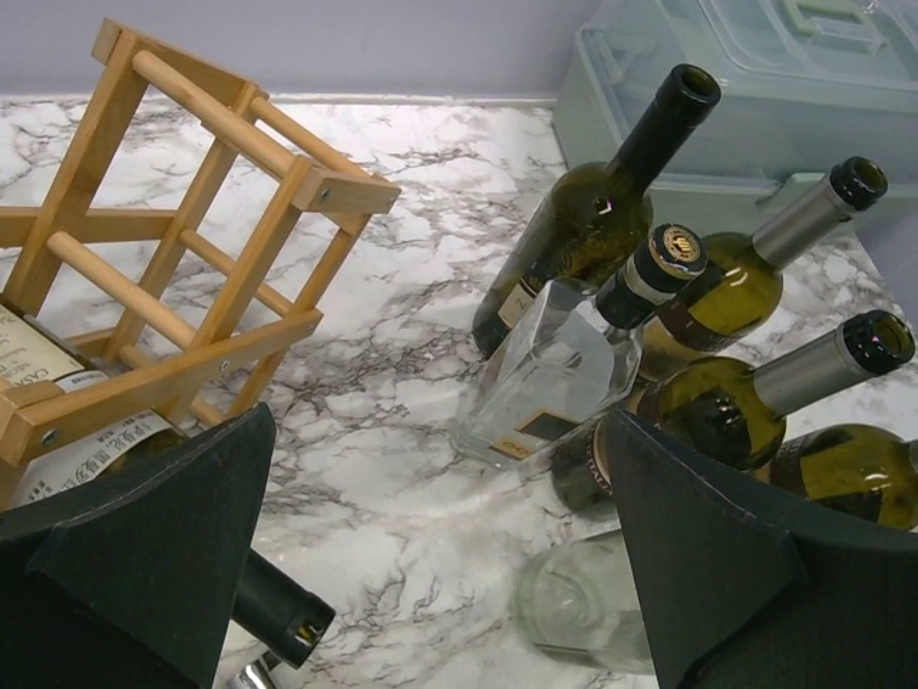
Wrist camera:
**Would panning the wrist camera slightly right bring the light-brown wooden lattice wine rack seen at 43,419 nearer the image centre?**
no

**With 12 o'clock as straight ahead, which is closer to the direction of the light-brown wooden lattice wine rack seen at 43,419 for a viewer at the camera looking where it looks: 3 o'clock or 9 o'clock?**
9 o'clock

